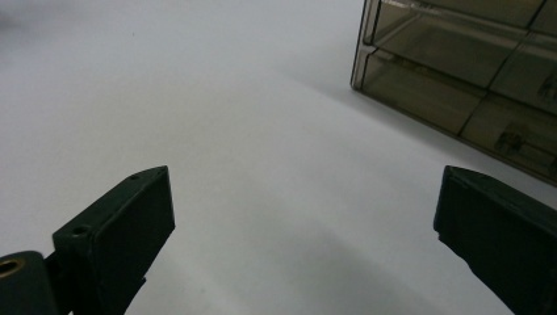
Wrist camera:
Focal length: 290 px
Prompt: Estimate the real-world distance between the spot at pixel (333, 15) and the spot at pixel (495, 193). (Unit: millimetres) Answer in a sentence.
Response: A straight line from the spot at pixel (333, 15) to the spot at pixel (495, 193) would be 278mm long.

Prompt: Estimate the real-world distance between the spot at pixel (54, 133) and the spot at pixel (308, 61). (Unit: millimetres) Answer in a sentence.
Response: A straight line from the spot at pixel (54, 133) to the spot at pixel (308, 61) would be 205mm long.

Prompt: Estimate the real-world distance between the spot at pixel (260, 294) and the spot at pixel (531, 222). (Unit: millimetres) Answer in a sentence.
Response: A straight line from the spot at pixel (260, 294) to the spot at pixel (531, 222) would be 103mm long.

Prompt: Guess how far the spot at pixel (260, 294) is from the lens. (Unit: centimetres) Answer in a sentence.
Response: Seen from the camera, the spot at pixel (260, 294) lies at a depth of 13cm.

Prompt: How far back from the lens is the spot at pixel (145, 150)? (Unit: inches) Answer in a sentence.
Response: Relative to the camera, the spot at pixel (145, 150) sits at a depth of 7in.

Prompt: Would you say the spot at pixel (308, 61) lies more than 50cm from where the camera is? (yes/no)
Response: no

